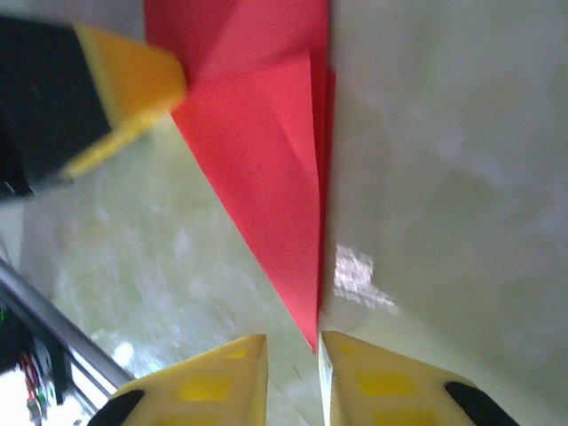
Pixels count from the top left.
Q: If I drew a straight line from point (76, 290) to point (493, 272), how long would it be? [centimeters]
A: ~28.6 cm
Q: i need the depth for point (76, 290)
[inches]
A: ~10.6 in
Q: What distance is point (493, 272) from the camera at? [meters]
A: ~0.088 m
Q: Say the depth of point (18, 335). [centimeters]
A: ~35.1 cm
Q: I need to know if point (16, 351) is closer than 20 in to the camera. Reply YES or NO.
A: YES
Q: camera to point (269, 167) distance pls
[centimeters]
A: ~12.6 cm
